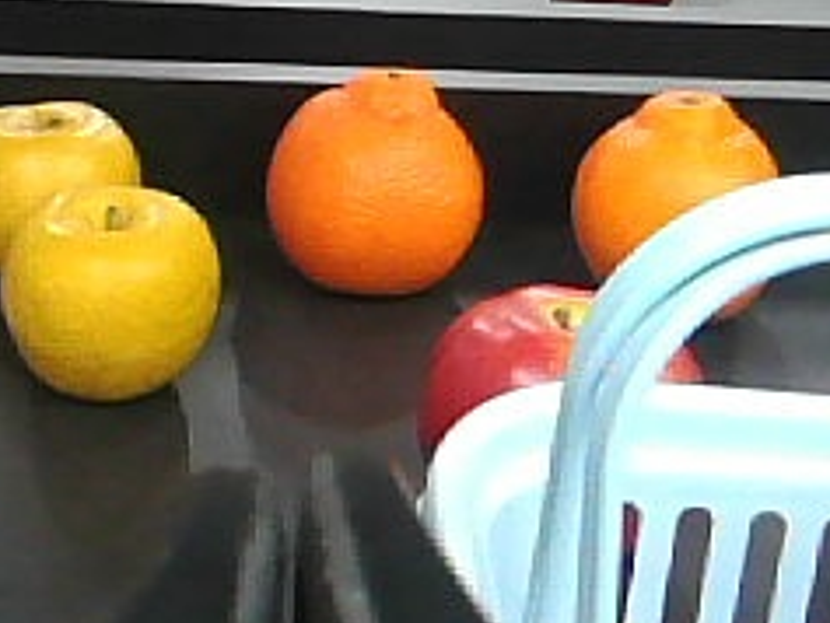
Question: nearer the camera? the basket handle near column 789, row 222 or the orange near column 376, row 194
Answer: The basket handle.

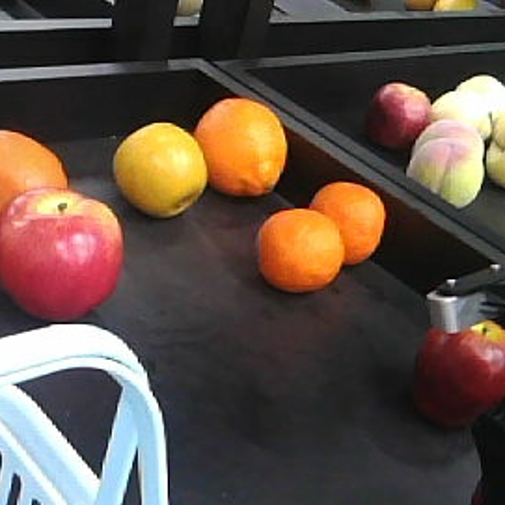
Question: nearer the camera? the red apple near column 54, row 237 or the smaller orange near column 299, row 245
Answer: The red apple.

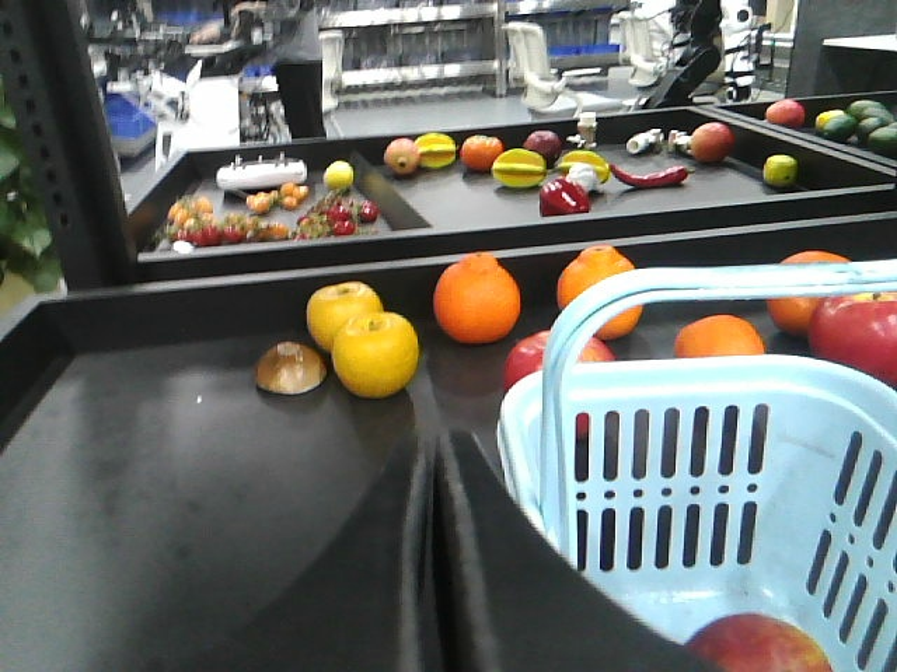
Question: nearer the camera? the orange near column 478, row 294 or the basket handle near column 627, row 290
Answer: The basket handle.

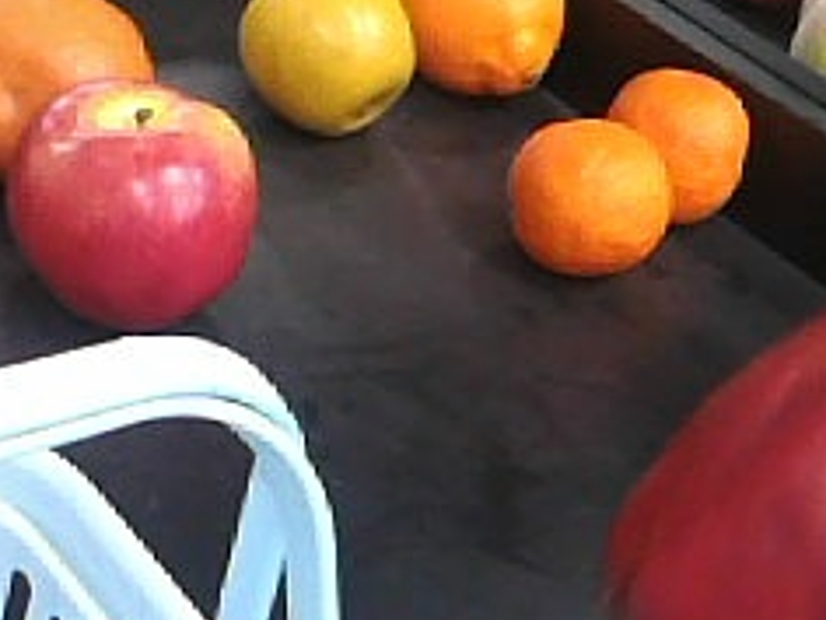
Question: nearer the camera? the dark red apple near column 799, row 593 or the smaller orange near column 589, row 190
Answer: The dark red apple.

